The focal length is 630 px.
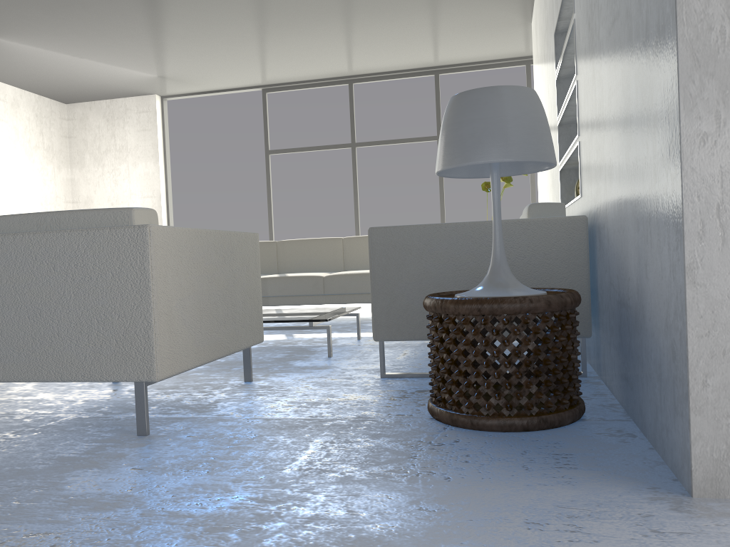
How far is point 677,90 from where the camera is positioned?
116 centimetres

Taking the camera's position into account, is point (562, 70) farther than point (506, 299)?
Yes

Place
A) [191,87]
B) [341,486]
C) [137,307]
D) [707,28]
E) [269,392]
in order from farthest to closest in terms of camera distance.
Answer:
[191,87] → [269,392] → [137,307] → [341,486] → [707,28]

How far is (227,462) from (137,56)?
18.1 ft

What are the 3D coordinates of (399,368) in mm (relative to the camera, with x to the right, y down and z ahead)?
(146, 402, 2673)

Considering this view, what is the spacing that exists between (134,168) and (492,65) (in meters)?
4.27

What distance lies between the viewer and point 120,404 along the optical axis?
2.21 metres

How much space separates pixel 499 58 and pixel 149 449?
6.00m

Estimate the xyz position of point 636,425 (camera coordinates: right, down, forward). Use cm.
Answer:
(71, 40, 166)

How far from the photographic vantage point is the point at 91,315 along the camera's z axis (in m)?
1.78

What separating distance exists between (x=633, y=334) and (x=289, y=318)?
1832 millimetres

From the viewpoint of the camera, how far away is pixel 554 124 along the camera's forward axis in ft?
12.4

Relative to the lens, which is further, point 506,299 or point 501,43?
point 501,43

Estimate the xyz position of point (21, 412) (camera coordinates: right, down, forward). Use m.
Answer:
(-1.17, 0.47, 2.15)

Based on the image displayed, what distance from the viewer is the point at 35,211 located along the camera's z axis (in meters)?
7.07

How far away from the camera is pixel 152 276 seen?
1746mm

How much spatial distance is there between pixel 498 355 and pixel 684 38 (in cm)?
85

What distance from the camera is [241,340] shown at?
2.30m

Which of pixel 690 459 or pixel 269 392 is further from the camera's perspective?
pixel 269 392

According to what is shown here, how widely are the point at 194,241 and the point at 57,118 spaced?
6.55m

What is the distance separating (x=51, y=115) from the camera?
7.39 meters

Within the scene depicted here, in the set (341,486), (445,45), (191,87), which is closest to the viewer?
(341,486)

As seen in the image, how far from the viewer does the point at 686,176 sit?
45.6 inches
